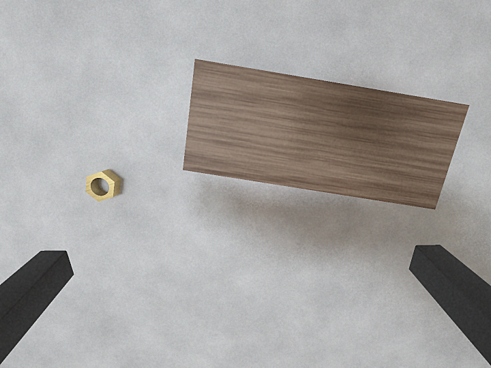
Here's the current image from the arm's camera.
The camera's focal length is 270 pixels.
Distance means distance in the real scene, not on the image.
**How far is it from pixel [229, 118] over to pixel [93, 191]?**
12.7 cm

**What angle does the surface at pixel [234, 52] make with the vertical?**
90 deg

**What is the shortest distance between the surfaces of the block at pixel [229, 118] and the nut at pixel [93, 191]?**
6.5 cm

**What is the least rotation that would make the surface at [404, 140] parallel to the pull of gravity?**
90 deg

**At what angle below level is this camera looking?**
77 deg

